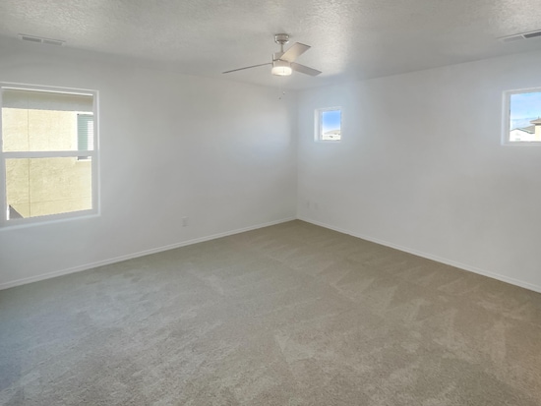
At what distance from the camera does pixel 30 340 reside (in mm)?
2585

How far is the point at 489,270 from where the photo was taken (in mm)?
3852

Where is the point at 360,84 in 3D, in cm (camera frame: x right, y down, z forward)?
(139, -183, 516)

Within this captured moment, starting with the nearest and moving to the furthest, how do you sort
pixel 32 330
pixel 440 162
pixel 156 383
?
pixel 156 383 → pixel 32 330 → pixel 440 162

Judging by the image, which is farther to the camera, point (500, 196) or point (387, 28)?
point (500, 196)

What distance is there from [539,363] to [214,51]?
3.90m

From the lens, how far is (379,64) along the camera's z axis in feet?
13.3

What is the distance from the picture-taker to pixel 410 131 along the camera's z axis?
180 inches

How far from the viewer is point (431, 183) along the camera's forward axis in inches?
173

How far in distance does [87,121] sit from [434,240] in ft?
15.3

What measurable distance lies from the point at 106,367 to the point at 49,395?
0.34 meters

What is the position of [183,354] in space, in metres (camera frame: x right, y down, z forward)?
(-0.64, 1.11, 2.40)

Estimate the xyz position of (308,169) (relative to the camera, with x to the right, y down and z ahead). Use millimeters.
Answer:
(712, -623, 6233)

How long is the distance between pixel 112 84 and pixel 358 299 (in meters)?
3.78

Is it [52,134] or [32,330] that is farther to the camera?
[52,134]

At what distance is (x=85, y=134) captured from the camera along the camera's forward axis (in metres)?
4.08

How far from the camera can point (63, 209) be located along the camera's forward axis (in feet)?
13.1

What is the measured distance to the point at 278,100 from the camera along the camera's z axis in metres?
5.98

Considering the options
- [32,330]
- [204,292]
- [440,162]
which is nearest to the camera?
[32,330]

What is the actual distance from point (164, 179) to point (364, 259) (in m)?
2.97

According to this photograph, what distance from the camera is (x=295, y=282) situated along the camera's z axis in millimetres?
3650

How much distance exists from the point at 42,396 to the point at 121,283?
1.70 metres

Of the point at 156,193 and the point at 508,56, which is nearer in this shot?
the point at 508,56
